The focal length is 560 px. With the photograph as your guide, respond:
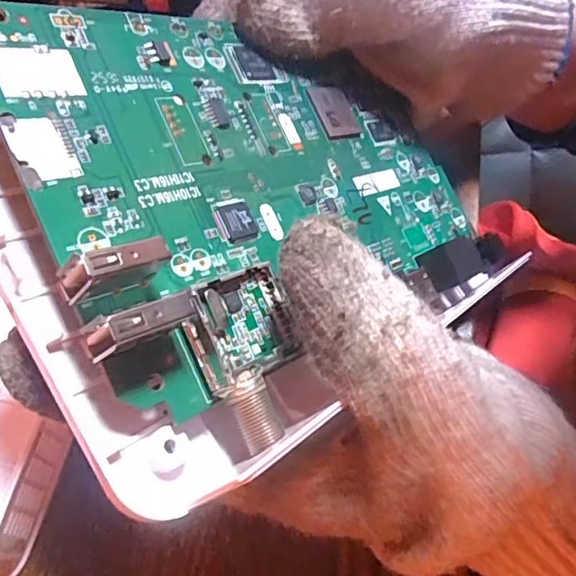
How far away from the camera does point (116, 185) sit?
0.13 meters

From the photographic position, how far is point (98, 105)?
5.40 inches

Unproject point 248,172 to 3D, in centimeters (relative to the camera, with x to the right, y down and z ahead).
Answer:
(-1.1, -3.4, 16.1)

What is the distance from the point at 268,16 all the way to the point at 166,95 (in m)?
0.05

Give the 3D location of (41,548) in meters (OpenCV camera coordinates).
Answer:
(-0.082, 0.087, 0.193)

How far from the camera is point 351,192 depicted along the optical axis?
0.619ft

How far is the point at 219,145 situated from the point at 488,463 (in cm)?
10.8

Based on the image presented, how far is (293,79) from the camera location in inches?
7.43

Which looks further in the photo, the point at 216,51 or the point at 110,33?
the point at 216,51

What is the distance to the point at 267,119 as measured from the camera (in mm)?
174

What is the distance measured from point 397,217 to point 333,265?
0.277 feet

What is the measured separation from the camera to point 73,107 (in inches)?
5.20

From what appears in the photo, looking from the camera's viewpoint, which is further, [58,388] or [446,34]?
[446,34]

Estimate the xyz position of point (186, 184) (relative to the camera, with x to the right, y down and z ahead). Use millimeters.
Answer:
(-26, -27, 146)

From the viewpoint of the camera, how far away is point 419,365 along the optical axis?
128 millimetres

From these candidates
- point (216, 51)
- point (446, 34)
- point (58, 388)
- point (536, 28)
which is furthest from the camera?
point (536, 28)

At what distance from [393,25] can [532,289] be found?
0.798 ft

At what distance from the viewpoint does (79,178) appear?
12.7 cm

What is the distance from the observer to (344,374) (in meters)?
0.12

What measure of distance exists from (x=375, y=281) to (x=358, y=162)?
79 mm

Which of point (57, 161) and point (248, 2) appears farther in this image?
point (248, 2)

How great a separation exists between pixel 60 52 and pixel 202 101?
0.04 m

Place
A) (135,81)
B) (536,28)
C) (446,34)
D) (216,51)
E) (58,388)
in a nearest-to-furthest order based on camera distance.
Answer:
(58,388) → (135,81) → (216,51) → (446,34) → (536,28)
